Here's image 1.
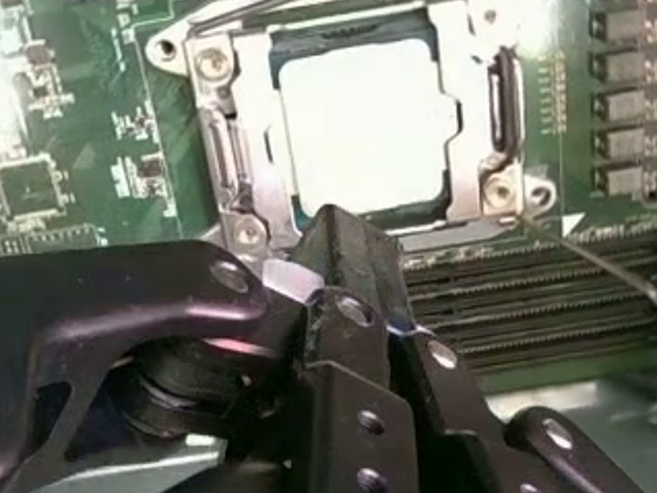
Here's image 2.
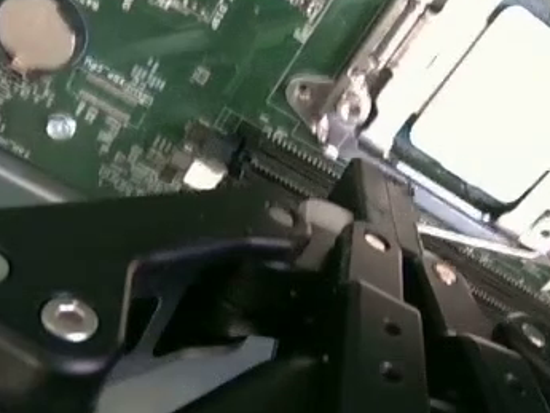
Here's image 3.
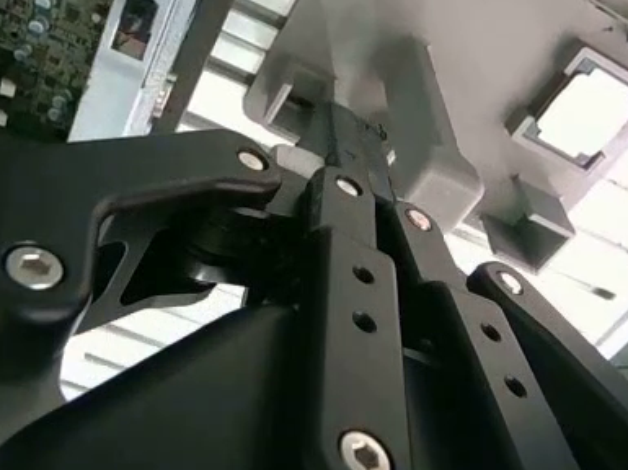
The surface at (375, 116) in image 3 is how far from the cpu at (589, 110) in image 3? 12 centimeters
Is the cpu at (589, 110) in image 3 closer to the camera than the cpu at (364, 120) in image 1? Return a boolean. false
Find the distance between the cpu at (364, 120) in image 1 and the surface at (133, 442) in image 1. 13 centimeters
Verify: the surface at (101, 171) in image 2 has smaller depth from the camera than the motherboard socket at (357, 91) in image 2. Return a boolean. false
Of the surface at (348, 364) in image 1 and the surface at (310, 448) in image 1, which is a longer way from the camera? the surface at (348, 364) in image 1
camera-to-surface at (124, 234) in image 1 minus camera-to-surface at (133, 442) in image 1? 13 centimeters
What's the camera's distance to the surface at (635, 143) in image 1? 23 centimeters
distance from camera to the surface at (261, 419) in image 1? 12 centimeters
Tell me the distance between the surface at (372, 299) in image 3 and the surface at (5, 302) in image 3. 5 centimeters
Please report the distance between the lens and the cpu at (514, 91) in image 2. 16 centimeters
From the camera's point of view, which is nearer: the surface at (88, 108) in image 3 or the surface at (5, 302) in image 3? the surface at (5, 302) in image 3
